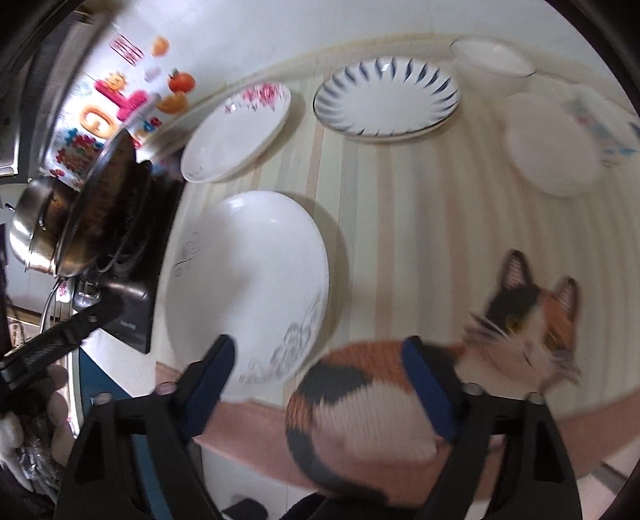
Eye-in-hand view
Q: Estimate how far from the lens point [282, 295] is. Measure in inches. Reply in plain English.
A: Along the camera's viewing axis, point [282, 295] is 9.0 inches out.
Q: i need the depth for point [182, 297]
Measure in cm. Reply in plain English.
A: Looking through the camera, point [182, 297] is about 27.4 centimeters away.
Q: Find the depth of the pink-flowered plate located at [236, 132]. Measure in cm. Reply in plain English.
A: Looking through the camera, the pink-flowered plate located at [236, 132] is about 33.1 centimeters away.
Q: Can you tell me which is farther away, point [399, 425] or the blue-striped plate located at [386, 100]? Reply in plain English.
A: Ranking point [399, 425] and the blue-striped plate located at [386, 100] by depth, the farther comes out as the blue-striped plate located at [386, 100].
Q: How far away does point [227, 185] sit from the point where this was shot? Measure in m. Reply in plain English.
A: In this image, the depth of point [227, 185] is roughly 0.301 meters.
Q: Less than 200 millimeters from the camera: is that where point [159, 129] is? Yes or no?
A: No
